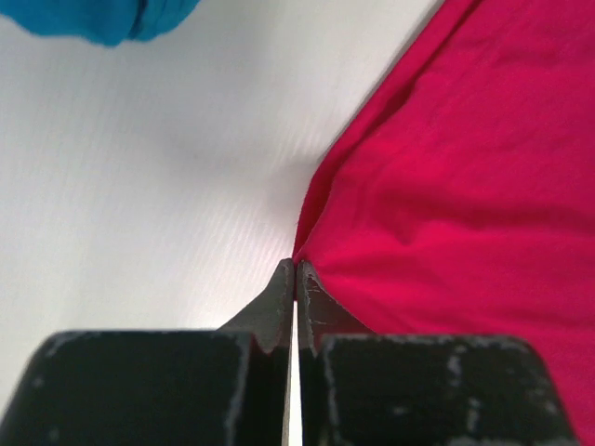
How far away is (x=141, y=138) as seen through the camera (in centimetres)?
17.6

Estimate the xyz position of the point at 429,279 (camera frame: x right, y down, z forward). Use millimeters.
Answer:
(68, 28, 192)

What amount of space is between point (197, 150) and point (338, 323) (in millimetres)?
126

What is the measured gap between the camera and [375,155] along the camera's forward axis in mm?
171

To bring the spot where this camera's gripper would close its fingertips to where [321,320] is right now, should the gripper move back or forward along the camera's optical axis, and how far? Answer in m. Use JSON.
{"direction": "back", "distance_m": 0.063}

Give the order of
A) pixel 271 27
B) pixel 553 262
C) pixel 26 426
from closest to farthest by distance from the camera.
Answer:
pixel 26 426 < pixel 271 27 < pixel 553 262

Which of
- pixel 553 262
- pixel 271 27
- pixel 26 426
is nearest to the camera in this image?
pixel 26 426

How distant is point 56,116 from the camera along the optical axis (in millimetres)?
172

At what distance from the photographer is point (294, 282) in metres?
0.12

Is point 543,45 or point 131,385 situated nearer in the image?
point 131,385

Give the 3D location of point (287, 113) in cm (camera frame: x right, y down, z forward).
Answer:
(-0.6, -5.3, 17.3)

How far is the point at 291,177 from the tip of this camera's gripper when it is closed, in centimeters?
5.4

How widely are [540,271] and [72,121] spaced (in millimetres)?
253

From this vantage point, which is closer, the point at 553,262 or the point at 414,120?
the point at 414,120

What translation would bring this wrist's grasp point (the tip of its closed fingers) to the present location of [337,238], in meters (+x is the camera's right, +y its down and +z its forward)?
(0.020, -0.012, 0.027)

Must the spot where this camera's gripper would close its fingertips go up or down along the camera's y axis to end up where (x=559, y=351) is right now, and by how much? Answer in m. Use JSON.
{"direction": "down", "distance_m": 0.057}

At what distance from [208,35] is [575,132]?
0.18 meters

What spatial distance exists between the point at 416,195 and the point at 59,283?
0.20 m

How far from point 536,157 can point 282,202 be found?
0.13 meters

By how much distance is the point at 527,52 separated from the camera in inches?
6.42

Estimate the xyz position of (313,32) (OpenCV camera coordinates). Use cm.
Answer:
(0.6, -8.7, 16.2)

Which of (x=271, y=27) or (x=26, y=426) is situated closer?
(x=26, y=426)

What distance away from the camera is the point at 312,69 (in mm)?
167

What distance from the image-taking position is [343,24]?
0.16 metres

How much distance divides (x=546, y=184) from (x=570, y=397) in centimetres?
13.9

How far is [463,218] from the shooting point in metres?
0.18

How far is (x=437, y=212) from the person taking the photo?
18.2 cm
